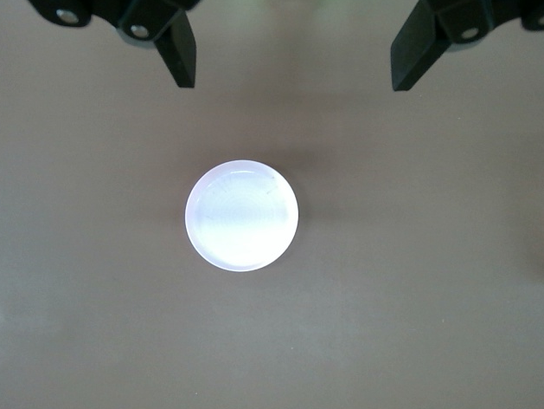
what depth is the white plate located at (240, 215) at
56.2 centimeters
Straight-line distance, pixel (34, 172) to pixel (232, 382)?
49.5 centimeters
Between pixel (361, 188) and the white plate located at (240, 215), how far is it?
21.1 centimeters
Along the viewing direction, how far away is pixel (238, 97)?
61.1 centimeters
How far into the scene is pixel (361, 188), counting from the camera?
57.3 centimeters
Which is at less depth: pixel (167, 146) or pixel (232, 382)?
pixel (232, 382)
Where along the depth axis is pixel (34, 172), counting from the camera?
58.5 centimeters
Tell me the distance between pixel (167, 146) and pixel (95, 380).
39.3 centimeters
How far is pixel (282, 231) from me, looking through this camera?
55.2 centimeters
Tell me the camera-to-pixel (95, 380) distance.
51.3 centimeters
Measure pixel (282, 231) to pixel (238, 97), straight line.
26.0 centimeters
